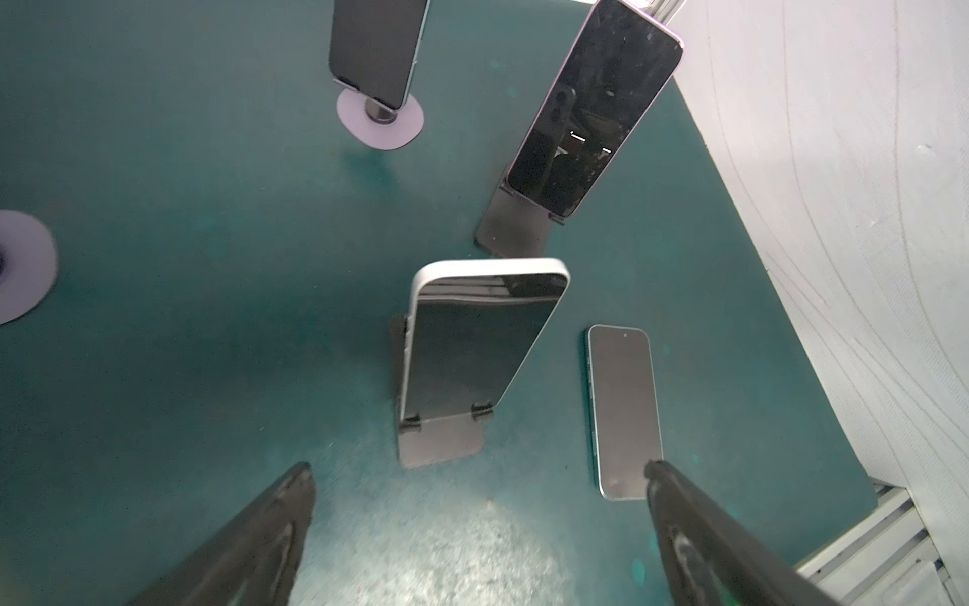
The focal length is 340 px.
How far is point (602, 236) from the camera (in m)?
0.394
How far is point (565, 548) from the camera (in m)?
0.280
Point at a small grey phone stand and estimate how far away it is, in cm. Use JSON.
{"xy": [432, 440], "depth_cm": 27.0}
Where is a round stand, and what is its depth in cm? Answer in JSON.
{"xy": [378, 133], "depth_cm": 35.0}
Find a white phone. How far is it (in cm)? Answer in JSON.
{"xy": [482, 304], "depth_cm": 15.3}
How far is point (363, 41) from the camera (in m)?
0.275
